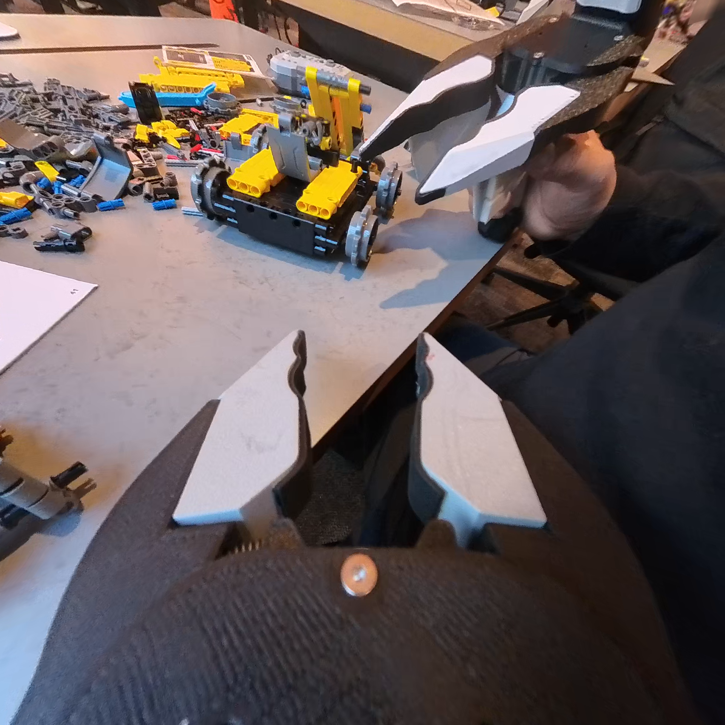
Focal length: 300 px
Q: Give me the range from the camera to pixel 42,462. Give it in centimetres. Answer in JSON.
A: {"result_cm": 12.2}
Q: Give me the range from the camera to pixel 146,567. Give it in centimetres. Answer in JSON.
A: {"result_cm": 5.4}
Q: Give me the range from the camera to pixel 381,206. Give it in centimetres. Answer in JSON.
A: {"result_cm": 25.8}
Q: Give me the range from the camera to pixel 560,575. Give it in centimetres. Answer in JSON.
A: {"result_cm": 5.3}
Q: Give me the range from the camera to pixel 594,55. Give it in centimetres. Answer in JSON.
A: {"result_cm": 16.6}
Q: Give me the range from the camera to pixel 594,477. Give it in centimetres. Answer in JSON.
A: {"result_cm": 11.9}
